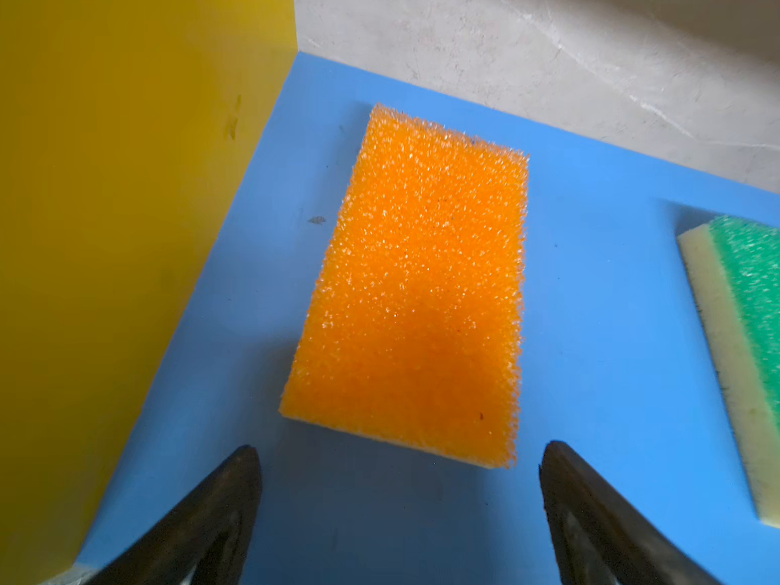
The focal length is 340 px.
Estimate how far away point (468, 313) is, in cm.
11.2
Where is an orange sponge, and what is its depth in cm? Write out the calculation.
Pixel: (415, 285)
Opposite edges: (394, 444), (483, 140)
Span in the image = sqrt((483 - 394)^2 + (444 - 140)^2) = 317 px
Physical span: about 11.5 cm
Depth = focal length * physical span / span in the image = 340 * 11.5 / 317 = 12.3 cm
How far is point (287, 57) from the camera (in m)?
0.159
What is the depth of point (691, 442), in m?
0.129
